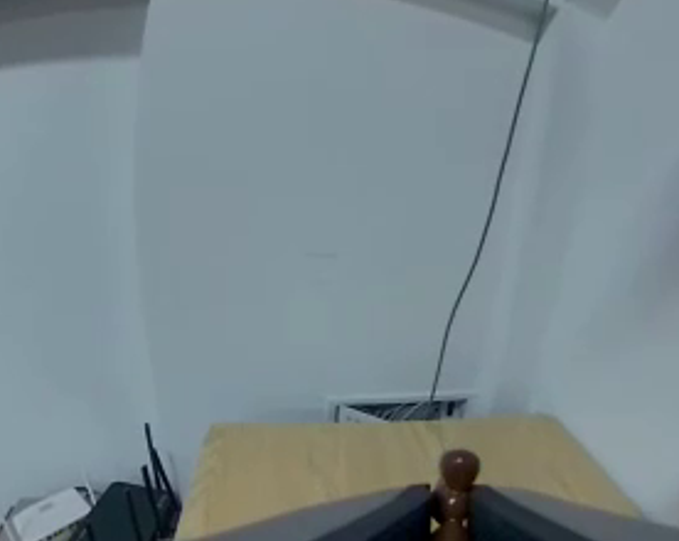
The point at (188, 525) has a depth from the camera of fifteen inches.
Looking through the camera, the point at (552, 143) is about twenty-three inches away.
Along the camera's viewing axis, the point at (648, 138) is seventeen inches out.
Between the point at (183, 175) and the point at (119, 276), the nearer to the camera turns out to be the point at (183, 175).
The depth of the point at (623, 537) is two inches.
